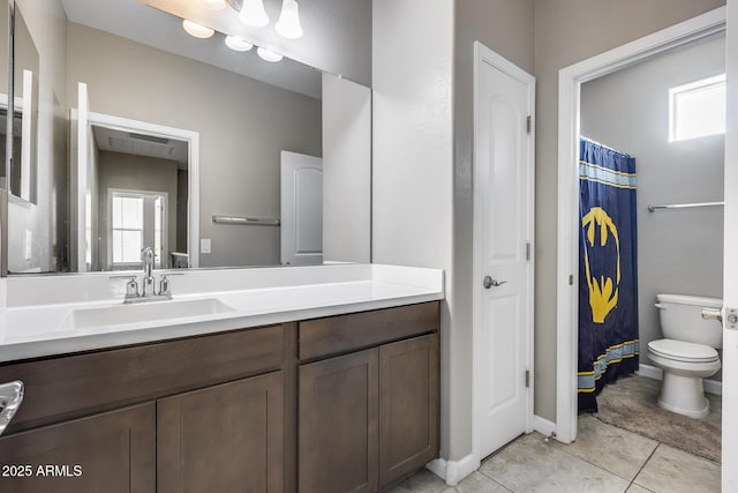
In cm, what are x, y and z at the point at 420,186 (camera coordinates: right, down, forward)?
(26, -31, 182)

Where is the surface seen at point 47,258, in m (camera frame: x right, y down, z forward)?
(-1.15, 0.04, 1.28)

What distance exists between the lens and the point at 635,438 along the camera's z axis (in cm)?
204

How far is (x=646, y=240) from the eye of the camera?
9.77 feet

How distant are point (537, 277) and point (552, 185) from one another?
54 cm

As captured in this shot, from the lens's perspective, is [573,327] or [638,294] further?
[638,294]

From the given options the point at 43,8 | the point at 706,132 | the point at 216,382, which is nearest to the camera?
the point at 216,382

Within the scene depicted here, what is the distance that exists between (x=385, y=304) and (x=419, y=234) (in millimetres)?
509

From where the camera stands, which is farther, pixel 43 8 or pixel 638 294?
pixel 638 294

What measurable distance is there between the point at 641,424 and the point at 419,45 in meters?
2.58

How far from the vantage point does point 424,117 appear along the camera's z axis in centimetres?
180

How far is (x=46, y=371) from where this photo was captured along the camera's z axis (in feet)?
2.68

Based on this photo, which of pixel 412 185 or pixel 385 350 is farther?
pixel 412 185

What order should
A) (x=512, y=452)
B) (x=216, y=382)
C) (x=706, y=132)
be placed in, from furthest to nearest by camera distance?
(x=706, y=132), (x=512, y=452), (x=216, y=382)

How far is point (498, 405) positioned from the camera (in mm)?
1926

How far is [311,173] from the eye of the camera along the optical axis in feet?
6.51

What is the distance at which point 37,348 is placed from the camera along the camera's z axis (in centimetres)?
80

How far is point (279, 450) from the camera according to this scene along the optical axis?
1168 mm

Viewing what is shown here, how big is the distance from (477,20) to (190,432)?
2.10 meters

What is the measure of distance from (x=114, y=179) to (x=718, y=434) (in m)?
3.38

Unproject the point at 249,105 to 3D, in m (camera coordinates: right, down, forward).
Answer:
(-0.59, -0.70, 1.78)

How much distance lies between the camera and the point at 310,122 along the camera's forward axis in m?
1.98

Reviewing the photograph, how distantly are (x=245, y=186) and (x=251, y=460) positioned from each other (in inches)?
46.7
